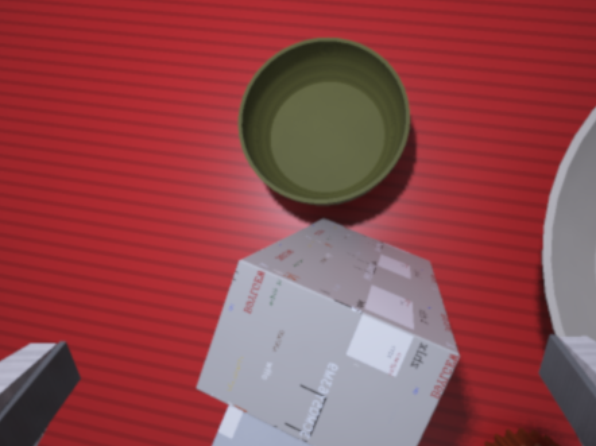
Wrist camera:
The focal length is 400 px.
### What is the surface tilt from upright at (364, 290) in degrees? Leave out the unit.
15

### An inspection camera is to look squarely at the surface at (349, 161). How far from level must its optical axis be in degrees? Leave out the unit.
90

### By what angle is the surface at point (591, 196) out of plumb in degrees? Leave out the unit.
41

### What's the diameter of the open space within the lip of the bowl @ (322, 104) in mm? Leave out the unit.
95

